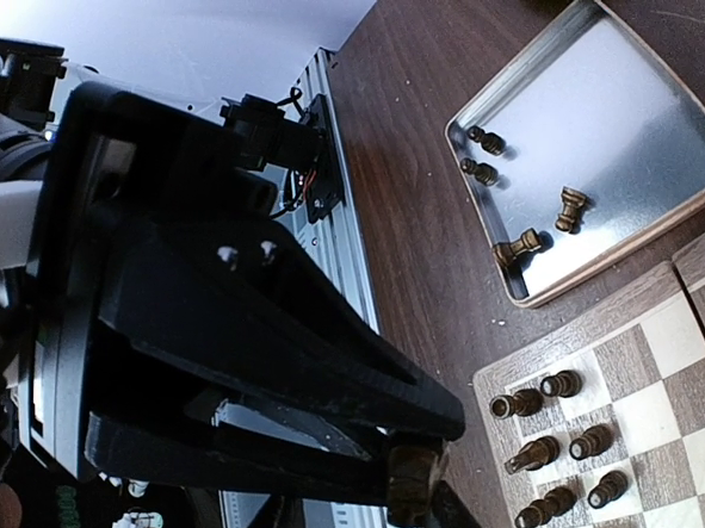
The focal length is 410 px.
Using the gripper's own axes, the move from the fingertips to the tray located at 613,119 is 0.159 m right, 0.099 m up and 0.167 m forward.
